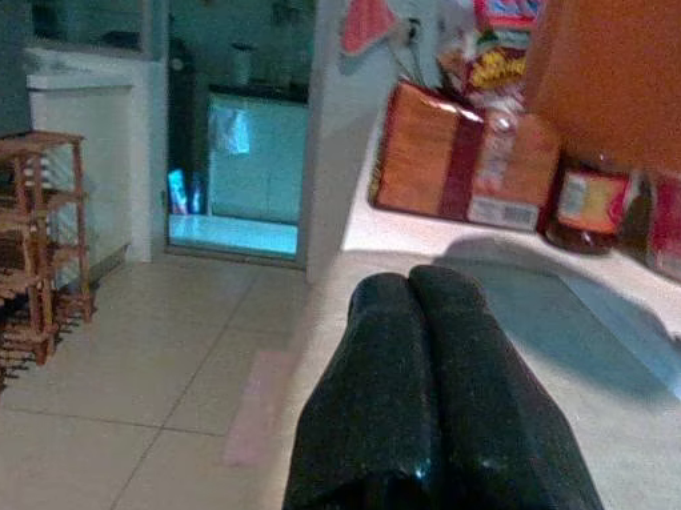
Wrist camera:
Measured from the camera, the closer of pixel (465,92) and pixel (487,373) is pixel (487,373).
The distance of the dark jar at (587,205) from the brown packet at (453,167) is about 12.4 cm.
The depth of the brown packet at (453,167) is 50.5 cm.
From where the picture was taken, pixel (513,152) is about 49.1 cm away.
